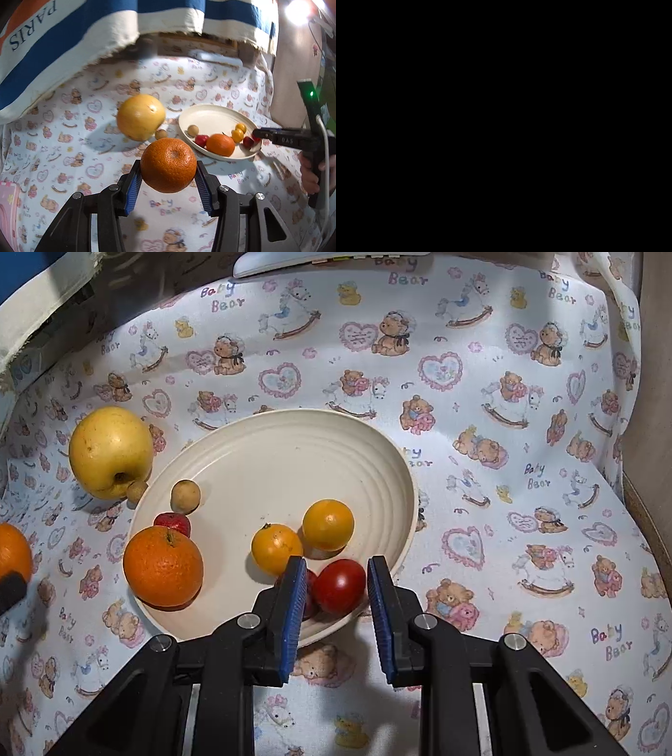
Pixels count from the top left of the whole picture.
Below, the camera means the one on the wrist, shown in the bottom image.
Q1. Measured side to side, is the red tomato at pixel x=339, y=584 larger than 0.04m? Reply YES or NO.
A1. NO

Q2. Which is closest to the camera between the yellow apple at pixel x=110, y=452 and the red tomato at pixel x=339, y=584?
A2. The red tomato

